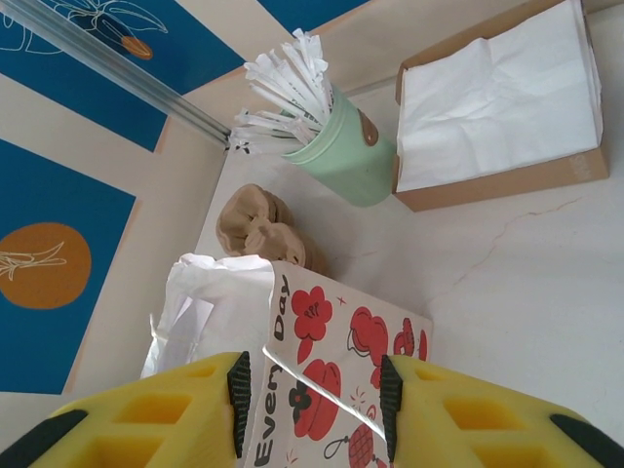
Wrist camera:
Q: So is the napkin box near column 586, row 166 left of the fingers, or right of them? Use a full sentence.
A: Aligning the TCP with the napkin box near column 586, row 166 requires a shift to the right.
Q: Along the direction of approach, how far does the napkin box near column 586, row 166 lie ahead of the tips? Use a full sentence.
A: The forward offset of the napkin box near column 586, row 166 from the gripper's fingertips along the gripper's axis is 0.276 meters.
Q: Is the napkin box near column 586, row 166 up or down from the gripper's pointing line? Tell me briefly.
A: It's down in the gripper's frame.
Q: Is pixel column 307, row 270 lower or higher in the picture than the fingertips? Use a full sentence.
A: In the picture, pixel column 307, row 270 appears higher than the fingertips.
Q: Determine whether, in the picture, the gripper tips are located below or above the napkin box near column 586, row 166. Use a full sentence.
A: The gripper tips appear below the napkin box near column 586, row 166 in the picture.
